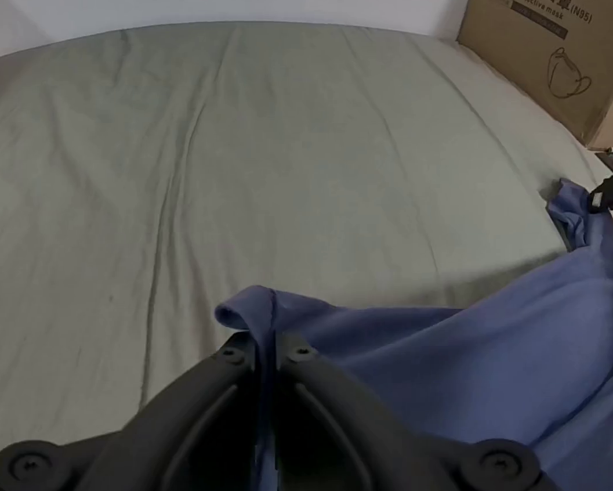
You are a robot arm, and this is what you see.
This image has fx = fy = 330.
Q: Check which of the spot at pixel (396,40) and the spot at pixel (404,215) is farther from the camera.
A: The spot at pixel (396,40)
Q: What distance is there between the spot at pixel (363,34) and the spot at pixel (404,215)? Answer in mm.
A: 657 mm
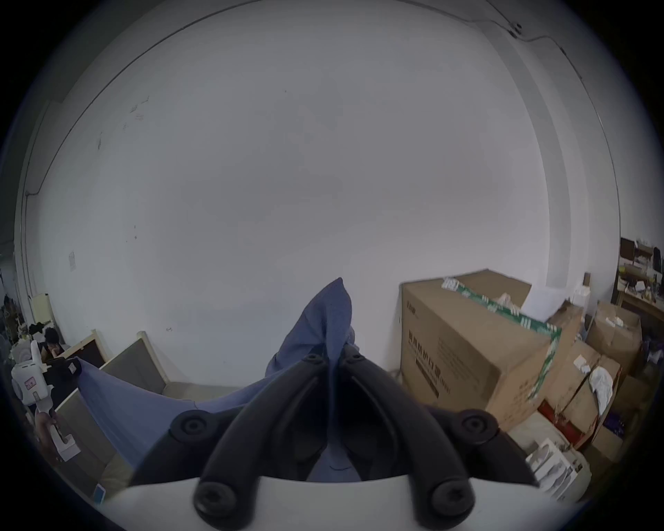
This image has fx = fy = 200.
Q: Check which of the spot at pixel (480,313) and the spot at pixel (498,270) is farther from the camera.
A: The spot at pixel (498,270)
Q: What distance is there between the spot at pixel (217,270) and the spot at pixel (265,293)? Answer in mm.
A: 249 mm
